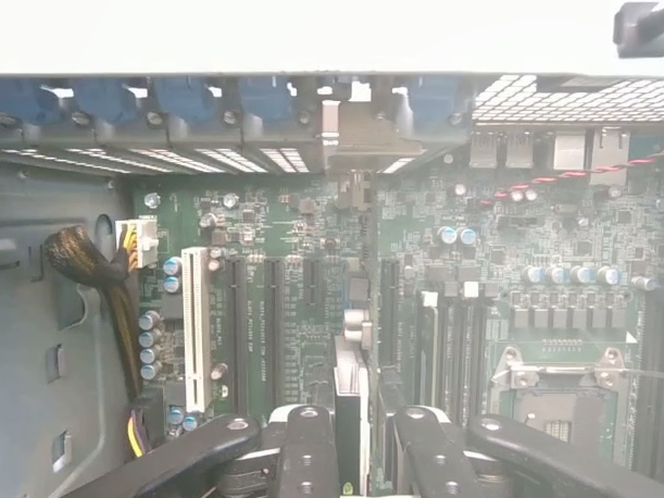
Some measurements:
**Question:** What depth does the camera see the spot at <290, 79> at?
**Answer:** 111 millimetres.

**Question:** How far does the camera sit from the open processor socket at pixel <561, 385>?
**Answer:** 232 millimetres.

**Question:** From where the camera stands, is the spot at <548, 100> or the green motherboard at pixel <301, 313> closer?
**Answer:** The spot at <548, 100>.

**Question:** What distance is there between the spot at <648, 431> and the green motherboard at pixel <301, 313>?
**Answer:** 204 millimetres.

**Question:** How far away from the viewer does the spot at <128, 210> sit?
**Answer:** 232 millimetres.

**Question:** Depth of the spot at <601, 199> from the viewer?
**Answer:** 225 millimetres.

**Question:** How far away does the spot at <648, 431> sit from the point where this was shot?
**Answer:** 235 millimetres.

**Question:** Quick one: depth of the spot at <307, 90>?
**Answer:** 114 millimetres.

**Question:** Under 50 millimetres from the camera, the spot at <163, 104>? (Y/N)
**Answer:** N.

